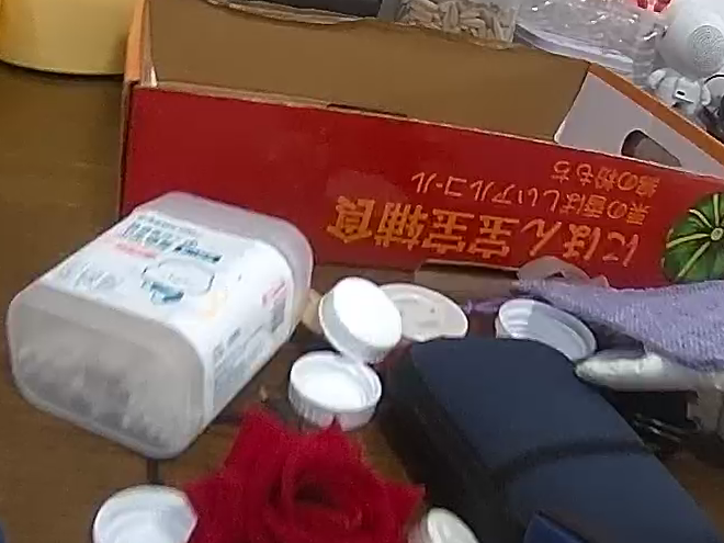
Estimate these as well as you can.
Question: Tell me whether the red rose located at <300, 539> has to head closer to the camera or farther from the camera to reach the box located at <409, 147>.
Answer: Farther

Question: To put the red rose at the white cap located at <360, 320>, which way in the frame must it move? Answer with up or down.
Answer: Up

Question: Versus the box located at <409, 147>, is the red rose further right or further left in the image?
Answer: Left

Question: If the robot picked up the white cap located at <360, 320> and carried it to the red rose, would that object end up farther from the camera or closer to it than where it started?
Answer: Closer

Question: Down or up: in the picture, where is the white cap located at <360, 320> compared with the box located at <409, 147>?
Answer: Down

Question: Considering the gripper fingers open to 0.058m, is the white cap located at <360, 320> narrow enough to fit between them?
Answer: Yes

